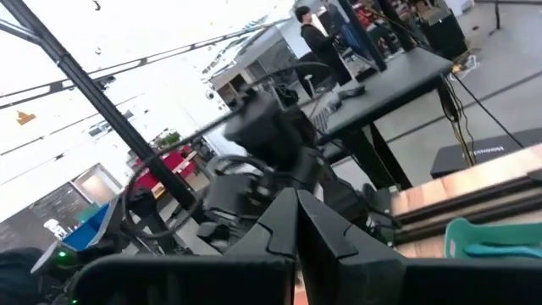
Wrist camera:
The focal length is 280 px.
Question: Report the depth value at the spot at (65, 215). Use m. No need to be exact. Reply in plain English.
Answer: The z-distance from the camera to the spot at (65, 215) is 3.4 meters.

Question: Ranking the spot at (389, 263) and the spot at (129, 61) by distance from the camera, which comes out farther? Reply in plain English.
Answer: Between the spot at (389, 263) and the spot at (129, 61), the object deeper in the scene is the spot at (129, 61).

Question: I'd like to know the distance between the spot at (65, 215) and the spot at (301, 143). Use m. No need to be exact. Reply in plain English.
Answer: Measured in 3D, the distance from the spot at (65, 215) to the spot at (301, 143) is 4.1 meters.

